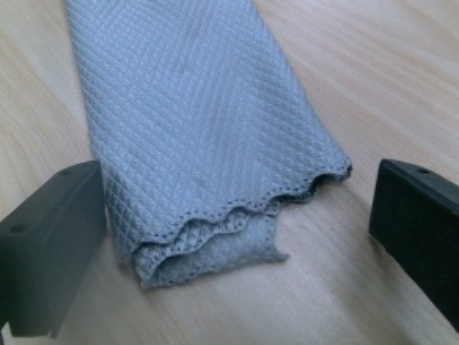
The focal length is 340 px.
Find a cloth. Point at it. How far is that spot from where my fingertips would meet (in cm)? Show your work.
Where the fingertips would meet: pixel (234, 178), depth ≈ 11.2 cm
Cloth: pixel (189, 104), depth ≈ 11.2 cm
Ahead = object depth - fingertip depth = 11.2 - 11.2 = 0.0 cm
Right of the fingertips ≈ -1.5 cm
Down from the fingertips ≈ -2.4 cm
Total distance = √(ahead² + right² + down²) = √(0.0² + (-1.5)² + (-2.4)²) = 2.8 cm
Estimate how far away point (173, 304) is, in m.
0.092
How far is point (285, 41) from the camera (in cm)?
13.9
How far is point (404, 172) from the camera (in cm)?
7.7
